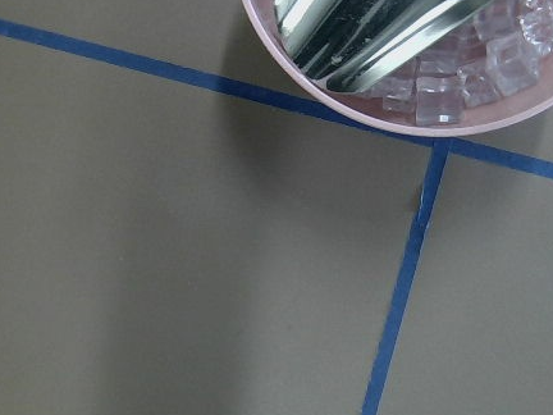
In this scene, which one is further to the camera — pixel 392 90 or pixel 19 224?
pixel 19 224

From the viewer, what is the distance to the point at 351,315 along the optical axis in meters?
0.376

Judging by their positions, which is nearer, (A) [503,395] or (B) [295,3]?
(B) [295,3]

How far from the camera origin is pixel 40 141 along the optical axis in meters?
0.388

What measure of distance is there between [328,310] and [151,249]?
0.121 meters

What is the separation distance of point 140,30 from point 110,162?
3.43 inches

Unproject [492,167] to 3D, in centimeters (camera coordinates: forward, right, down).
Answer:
(37.5, 13.7, -2.6)

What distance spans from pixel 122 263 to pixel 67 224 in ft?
0.144

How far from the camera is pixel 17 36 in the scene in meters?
0.390

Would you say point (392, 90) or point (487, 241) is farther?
point (487, 241)

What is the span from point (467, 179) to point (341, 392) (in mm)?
158

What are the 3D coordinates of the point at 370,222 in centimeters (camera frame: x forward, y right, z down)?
(37.7, 6.0, 0.9)

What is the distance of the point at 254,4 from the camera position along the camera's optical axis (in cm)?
29.5

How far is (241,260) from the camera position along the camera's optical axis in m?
0.380

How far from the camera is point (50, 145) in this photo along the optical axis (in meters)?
0.387

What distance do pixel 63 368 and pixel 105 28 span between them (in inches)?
8.74

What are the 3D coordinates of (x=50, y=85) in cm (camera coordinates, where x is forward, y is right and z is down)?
(38.8, -14.6, -7.9)

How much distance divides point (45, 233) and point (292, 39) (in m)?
0.203

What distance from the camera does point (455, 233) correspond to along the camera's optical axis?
1.230 feet

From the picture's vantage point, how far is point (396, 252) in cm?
37.6

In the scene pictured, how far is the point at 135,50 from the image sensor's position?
1.268ft
